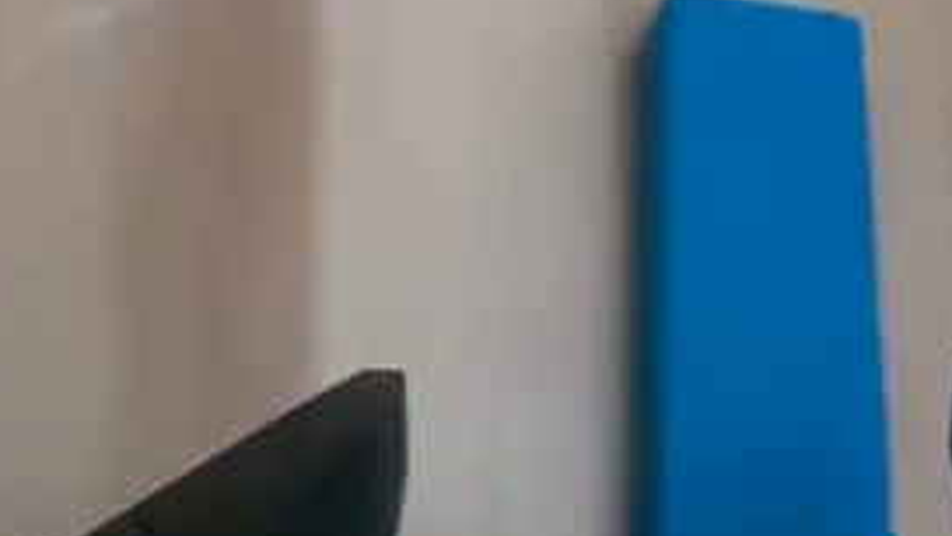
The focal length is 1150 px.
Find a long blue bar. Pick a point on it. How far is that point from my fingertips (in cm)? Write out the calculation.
Where the fingertips would meet: at (698, 411), depth ≈ 10.9 cm
Long blue bar: at (768, 352), depth ≈ 14.5 cm
Ahead = object depth - fingertip depth = 14.5 - 10.9 = 3.6 cm
Right of the fingertips ≈ 1.2 cm
Down from the fingertips ≈ -0.1 cm
Total distance = √(ahead² + right² + down²) = √(3.6² + 1.2² + (-0.1)²) = 3.8 cm
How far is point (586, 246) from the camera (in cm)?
15.5
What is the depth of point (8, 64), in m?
0.146
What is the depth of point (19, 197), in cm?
14.1
